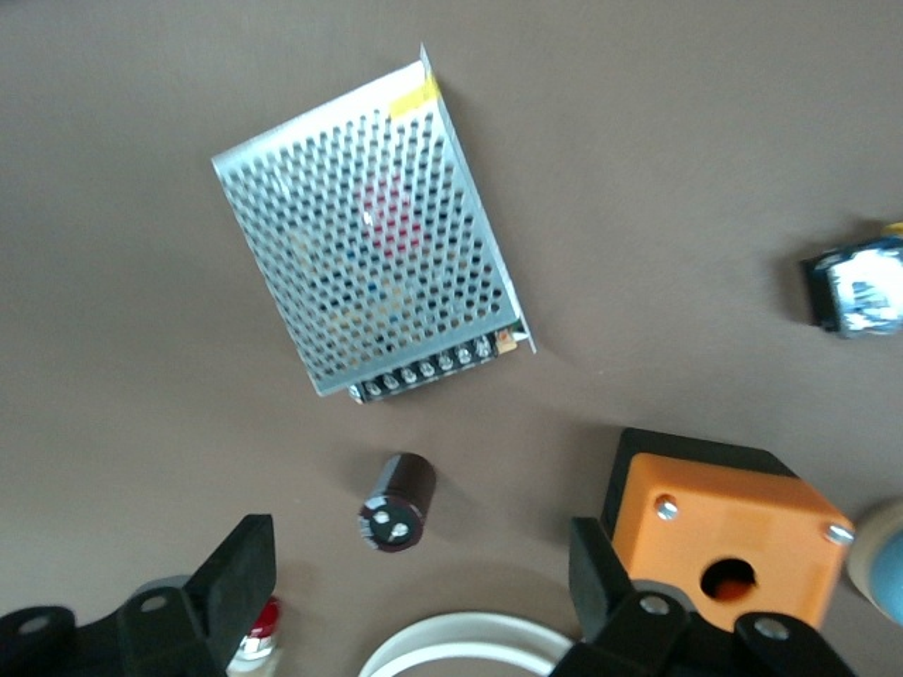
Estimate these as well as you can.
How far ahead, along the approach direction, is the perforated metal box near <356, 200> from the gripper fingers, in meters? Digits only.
0.064

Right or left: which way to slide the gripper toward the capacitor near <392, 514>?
left

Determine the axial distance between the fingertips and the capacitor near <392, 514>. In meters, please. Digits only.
0.073

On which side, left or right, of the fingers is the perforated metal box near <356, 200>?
left

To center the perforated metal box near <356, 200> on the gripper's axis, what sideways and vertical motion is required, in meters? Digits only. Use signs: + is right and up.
(-0.029, 0.114)

